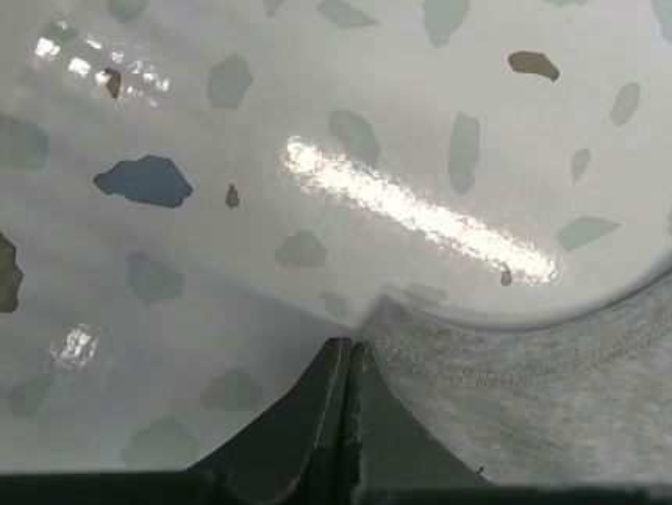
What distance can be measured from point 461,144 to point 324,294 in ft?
0.164

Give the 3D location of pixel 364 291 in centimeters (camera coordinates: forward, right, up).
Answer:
(15.1, 0.7, -1.0)

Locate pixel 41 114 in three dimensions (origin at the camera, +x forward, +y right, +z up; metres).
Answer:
(0.131, -0.061, 0.029)

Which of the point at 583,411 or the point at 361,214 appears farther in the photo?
the point at 583,411

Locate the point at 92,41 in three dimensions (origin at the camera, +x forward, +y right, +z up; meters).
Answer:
(0.130, -0.050, 0.044)

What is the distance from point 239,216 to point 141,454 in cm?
6.2

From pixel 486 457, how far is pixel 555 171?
0.081 m

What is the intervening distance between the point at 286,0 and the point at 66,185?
0.204 ft

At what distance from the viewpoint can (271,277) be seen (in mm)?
146

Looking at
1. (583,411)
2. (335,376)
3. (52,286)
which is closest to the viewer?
(335,376)

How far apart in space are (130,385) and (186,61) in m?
0.074

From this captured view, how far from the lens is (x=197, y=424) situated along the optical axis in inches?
5.88

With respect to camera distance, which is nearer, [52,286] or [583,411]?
[52,286]

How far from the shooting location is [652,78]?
0.504 ft

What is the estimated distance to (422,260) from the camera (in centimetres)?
15.2

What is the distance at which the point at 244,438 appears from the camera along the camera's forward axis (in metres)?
0.089

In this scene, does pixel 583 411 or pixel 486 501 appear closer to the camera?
pixel 486 501

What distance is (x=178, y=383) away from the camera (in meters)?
0.147

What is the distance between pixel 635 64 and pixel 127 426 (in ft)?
0.509

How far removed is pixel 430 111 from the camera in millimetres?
145

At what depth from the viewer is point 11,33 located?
128mm

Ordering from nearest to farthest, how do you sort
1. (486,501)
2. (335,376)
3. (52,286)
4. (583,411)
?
(486,501) → (335,376) → (52,286) → (583,411)

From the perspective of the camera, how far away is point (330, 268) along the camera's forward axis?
0.148 metres
